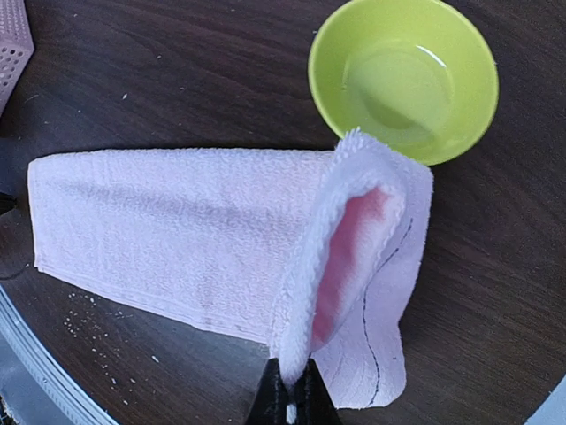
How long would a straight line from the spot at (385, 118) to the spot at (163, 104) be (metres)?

0.191m

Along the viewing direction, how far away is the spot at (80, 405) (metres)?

0.328m

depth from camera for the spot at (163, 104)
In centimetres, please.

24.6cm

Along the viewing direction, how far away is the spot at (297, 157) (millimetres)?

213mm

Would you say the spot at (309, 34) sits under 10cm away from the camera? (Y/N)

N

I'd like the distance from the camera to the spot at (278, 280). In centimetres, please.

22.6cm

